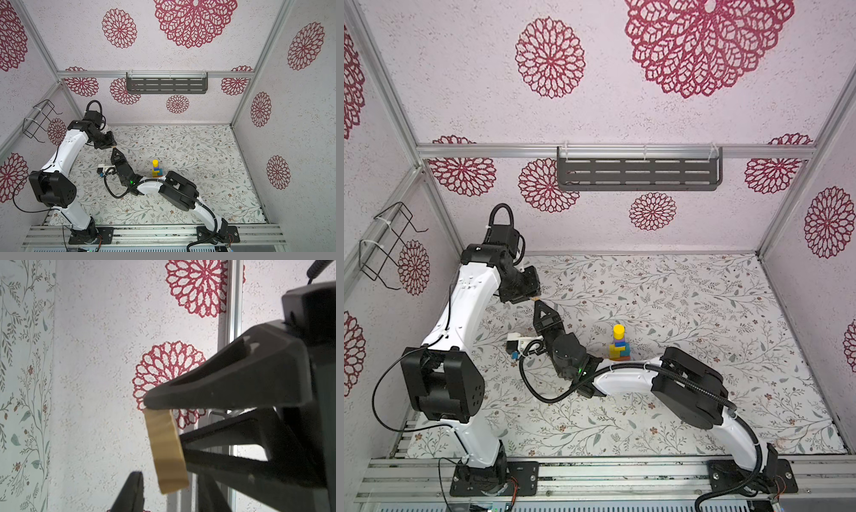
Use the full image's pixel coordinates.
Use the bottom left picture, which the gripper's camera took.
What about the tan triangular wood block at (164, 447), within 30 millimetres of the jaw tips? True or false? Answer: True
